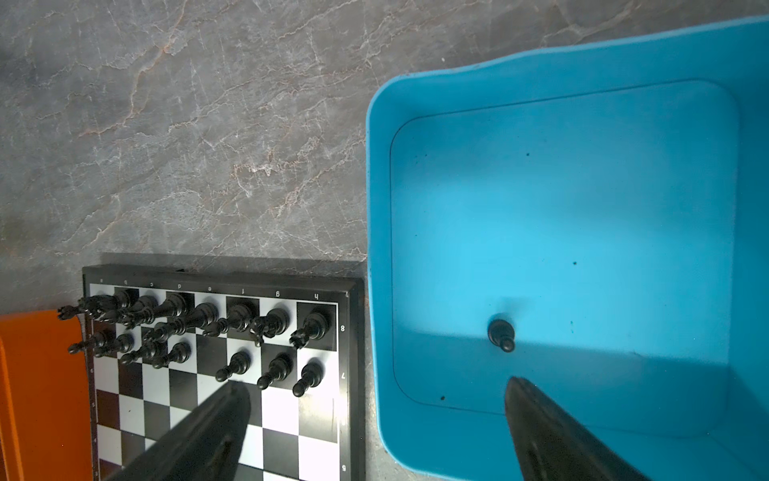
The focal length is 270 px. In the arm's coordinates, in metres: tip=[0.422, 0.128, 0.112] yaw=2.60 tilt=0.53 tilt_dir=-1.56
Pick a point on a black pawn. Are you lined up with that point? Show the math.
Black pawn: at (238, 366)
Spot straight below the gripper: (414, 314)
Error right in the picture ~ -0.128 m
Error up in the picture ~ -0.040 m
Picture right, in the arm's axes = (cos(yaw), sin(yaw)) = (cos(2.60), sin(2.60)) = (-0.857, 0.516)
Picture up, in the arm's axes = (-sin(yaw), cos(yaw)) = (-0.516, -0.857)
Move = error right * picture right + error up * picture up = -0.128 * (-0.857, 0.516) + (-0.040) * (-0.516, -0.857) = (0.130, -0.032) m
Goal = tip + move = (0.422, 0.128) + (0.130, -0.032) = (0.552, 0.096) m
Length of the move = sqrt(0.130**2 + (-0.032)**2) = 0.134 m
Lined up (within 0.02 m)? 0.134 >= 0.02, so no
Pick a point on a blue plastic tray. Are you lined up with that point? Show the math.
Blue plastic tray: at (567, 172)
Spot straight below the gripper: (414, 314)
Error right in the picture ~ 0.091 m
Error up in the picture ~ 0.086 m
Picture right, in the arm's axes = (cos(yaw), sin(yaw)) = (cos(2.60), sin(2.60)) = (-0.857, 0.516)
Picture up, in the arm's axes = (-sin(yaw), cos(yaw)) = (-0.516, -0.857)
Move = error right * picture right + error up * picture up = 0.091 * (-0.857, 0.516) + 0.086 * (-0.516, -0.857) = (-0.122, -0.027) m
Goal = tip + move = (0.422, 0.128) + (-0.122, -0.027) = (0.300, 0.101) m
Length of the move = sqrt((-0.122)**2 + (-0.027)**2) = 0.125 m
Lined up (within 0.02 m)? 0.125 >= 0.02, so no
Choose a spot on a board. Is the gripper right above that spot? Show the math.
Board: at (302, 441)
Spot straight below the gripper: (414, 314)
Error right in the picture ~ -0.081 m
Error up in the picture ~ -0.092 m
Picture right, in the arm's axes = (cos(yaw), sin(yaw)) = (cos(2.60), sin(2.60)) = (-0.857, 0.516)
Picture up, in the arm's axes = (-sin(yaw), cos(yaw)) = (-0.516, -0.857)
Move = error right * picture right + error up * picture up = -0.081 * (-0.857, 0.516) + (-0.092) * (-0.516, -0.857) = (0.117, 0.037) m
Goal = tip + move = (0.422, 0.128) + (0.117, 0.037) = (0.539, 0.165) m
Length of the move = sqrt(0.117**2 + 0.037**2) = 0.123 m
Lined up (within 0.02 m)? 0.123 >= 0.02, so no
